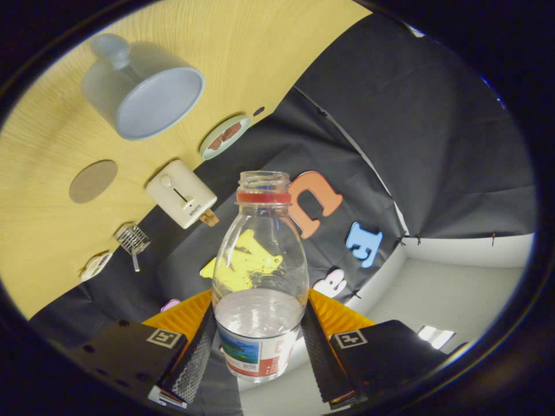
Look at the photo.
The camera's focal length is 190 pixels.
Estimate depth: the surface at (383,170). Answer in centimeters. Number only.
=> 100
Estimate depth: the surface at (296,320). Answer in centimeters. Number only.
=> 10
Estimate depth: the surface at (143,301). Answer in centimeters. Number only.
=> 67
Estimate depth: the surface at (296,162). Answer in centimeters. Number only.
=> 89
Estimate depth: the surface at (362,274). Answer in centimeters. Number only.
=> 125
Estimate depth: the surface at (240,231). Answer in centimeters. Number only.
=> 10
